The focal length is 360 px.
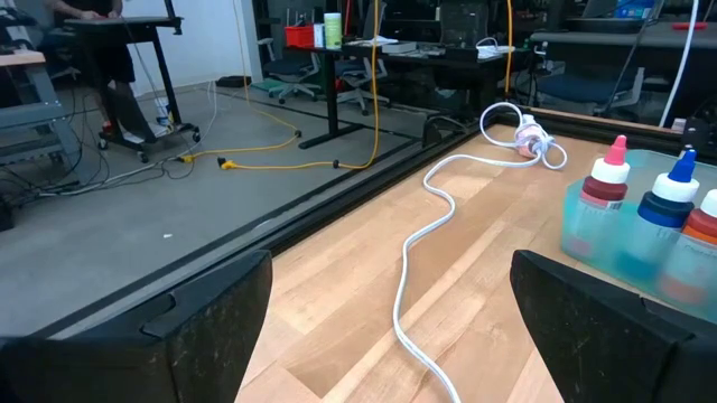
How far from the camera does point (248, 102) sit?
414.2 centimetres

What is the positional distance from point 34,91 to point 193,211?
1148 millimetres

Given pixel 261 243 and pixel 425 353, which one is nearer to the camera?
pixel 425 353

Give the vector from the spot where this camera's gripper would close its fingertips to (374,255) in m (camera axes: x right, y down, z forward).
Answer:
(0.003, 0.032, 0.268)

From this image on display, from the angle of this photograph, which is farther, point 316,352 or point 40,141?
point 40,141

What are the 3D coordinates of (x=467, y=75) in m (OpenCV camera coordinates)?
(0.710, -0.875, 2.419)

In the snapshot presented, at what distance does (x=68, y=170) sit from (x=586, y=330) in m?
3.15

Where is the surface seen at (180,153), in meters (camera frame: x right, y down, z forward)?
(-1.387, -0.402, 2.771)

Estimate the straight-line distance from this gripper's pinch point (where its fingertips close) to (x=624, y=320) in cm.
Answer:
5.8

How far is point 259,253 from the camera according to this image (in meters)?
0.10

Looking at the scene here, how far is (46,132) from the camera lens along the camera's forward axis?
7.570 ft

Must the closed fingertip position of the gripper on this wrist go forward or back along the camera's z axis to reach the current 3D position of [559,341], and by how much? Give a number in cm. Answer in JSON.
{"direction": "back", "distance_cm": 2.5}

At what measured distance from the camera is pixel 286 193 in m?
2.21

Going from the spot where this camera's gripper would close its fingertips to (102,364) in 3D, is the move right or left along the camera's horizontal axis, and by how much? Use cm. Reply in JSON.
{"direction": "left", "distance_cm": 4.4}

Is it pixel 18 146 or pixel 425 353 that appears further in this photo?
pixel 18 146

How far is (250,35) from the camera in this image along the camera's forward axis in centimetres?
430.5

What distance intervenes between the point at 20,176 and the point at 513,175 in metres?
3.09

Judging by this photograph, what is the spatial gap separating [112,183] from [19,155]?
514 mm

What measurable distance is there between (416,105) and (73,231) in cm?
300.2

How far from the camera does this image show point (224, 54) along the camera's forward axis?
4.43 meters

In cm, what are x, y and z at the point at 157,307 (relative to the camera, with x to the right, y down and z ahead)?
(-3.9, 1.9, 6.8)

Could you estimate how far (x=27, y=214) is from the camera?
2003mm

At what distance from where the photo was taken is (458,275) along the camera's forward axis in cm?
34.9

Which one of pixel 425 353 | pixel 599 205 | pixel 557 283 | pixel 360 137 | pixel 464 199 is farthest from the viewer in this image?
pixel 360 137

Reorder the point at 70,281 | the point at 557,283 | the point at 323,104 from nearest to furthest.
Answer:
the point at 557,283 < the point at 70,281 < the point at 323,104

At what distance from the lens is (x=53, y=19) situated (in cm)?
252.4

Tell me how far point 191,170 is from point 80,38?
1.07m
